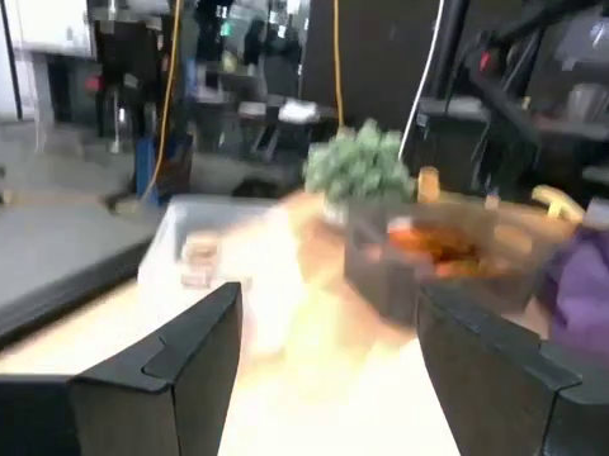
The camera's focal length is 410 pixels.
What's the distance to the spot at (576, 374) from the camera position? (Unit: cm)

It's about 6.3 cm away.

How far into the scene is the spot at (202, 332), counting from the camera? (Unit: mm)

Roughly 74 mm.

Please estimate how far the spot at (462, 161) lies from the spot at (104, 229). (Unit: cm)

About 227.4 cm.

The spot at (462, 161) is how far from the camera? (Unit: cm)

Somewhere near 113.4 cm.

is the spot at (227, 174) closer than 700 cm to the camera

Yes

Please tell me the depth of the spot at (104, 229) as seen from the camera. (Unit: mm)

Somewhere near 2599 mm.

